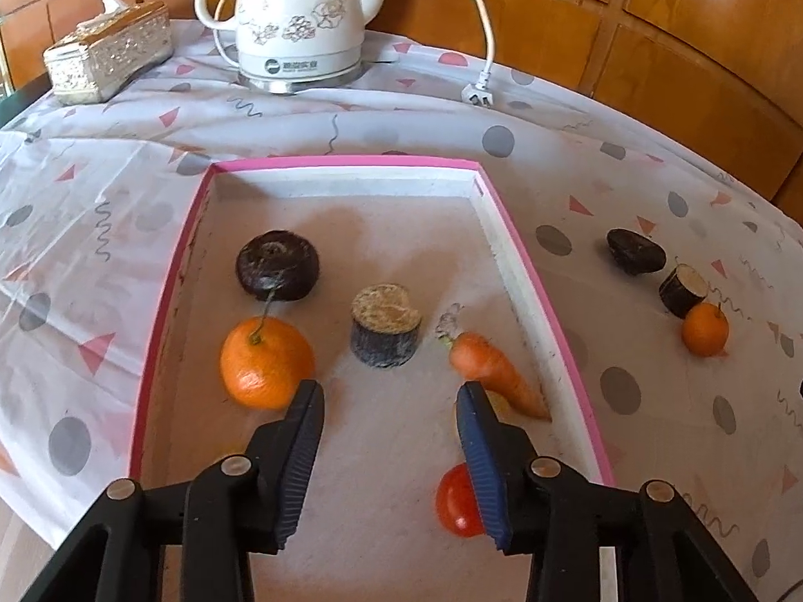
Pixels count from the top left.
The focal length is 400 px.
If the carrot shifted slightly right in the frame, would the horizontal distance between the carrot and the dark fruit at <279, 263> shrink?

no

Sweeping your eyes across from the left edge, would the tissue box at <96, 60> be seen after or before the midpoint?

before

If the carrot slid steadily rightward across the picture while the white electric kettle stayed put, would their side-to-side gap shrink at first?

no

If someone viewed this photo upside down, would the white electric kettle look lower than the dark fruit at <279, 263> to them?

yes

To hide the dark fruit at <279, 263>, which half of the photo should you cover, the right or left?

left

Which would a tape measure from the camera show a bigger reading for, the carrot or the white electric kettle?

the white electric kettle

